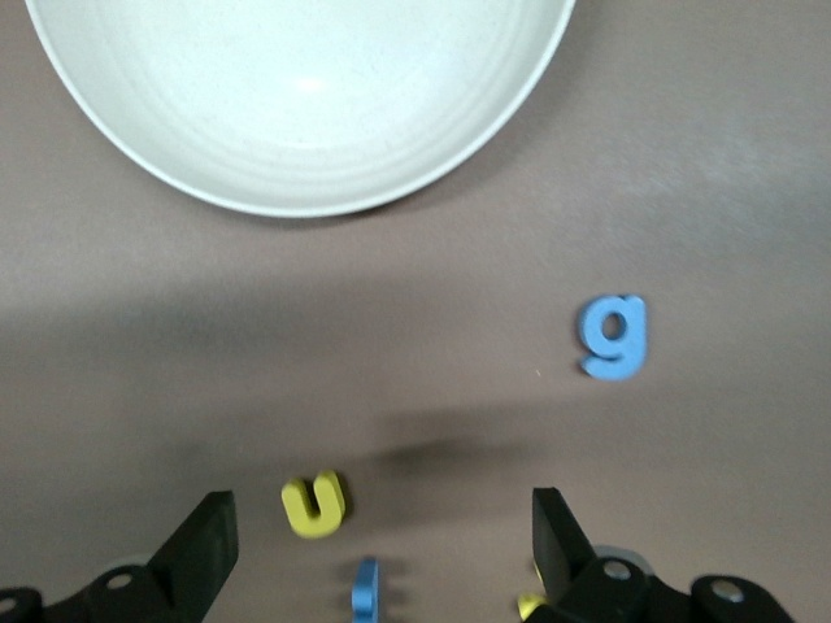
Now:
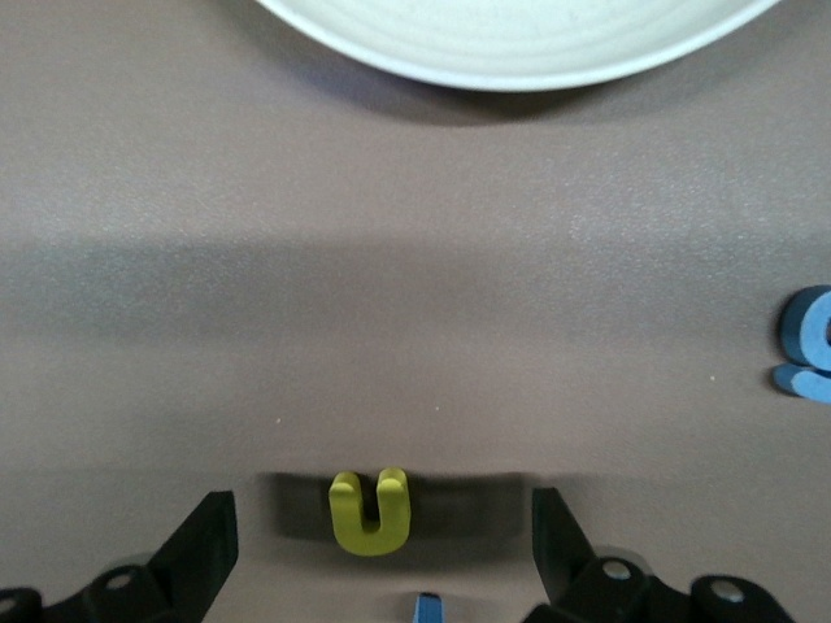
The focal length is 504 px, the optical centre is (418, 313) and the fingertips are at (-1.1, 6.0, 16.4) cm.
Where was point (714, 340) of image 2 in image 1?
[534, 345]
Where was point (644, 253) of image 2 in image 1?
[474, 290]
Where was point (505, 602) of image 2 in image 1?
[425, 558]
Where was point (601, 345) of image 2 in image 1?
[458, 360]
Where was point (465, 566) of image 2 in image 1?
[390, 533]
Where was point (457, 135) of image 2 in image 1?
[328, 233]
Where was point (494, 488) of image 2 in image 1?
[400, 472]
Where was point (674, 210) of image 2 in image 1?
[488, 258]
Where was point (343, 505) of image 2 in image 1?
[293, 502]
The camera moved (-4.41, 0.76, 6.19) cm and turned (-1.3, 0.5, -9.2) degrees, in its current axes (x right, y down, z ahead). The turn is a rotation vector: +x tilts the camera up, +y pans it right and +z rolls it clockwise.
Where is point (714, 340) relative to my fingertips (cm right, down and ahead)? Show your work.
Match in image 1: (534, 345)
Lens distortion: small
With the camera's turn undone = (534, 345) rotated by (1.3, -0.5, 9.2) degrees = (524, 351)
Disparity in x = 524 - 714 = -190 px
Pixels from centre = 524 - 418 = 106 px
Depth = (focal length × move right - pixels from centre × move ahead) / disparity = (504 × (-4.41) - 106 × 6.19) / (-190) = (-2222.64 - 656.14) / (-190) = -2878.78 / (-190) = 15.2 cm
Right of the camera = (x - centre x) × depth / focal length = (714 - 418) × 15.2 / 504 = 8.9 cm
Down from the camera = (y - centre y) × depth / focal length = (340 - 313) × 15.2 / 504 = 0.8 cm
Offset = (right, down, depth) - fingertips = (8.9, 0.8, 15.2) - (-1.1, 6.0, 16.4) = (10.0, -5.2, -1.2) cm
Between the fingers? no
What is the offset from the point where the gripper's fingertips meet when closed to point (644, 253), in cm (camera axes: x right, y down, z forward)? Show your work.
Match in image 1: (474, 290)
Lens distortion: small
With the camera's turn undone = (474, 290) rotated by (1.3, -0.5, 9.2) degrees = (474, 288)
Disparity in x = 474 - 644 = -170 px
Pixels from centre = 474 - 418 = 56 px
Depth = (focal length × move right - pixels from centre × move ahead) / disparity = (504 × (-4.41) - 56 × 6.19) / (-170) = (-2222.64 - 346.64) / (-170) = -2569.28 / (-170) = 15.1 cm
Right of the camera = (x - centre x) × depth / focal length = (644 - 418) × 15.1 / 504 = 6.8 cm
Down from the camera = (y - centre y) × depth / focal length = (253 - 313) × 15.1 / 504 = -1.8 cm
Offset = (right, down, depth) - fingertips = (6.8, -1.8, 15.1) - (-1.1, 6.0, 16.4) = (7.9, -7.8, -1.3) cm
Between the fingers? no
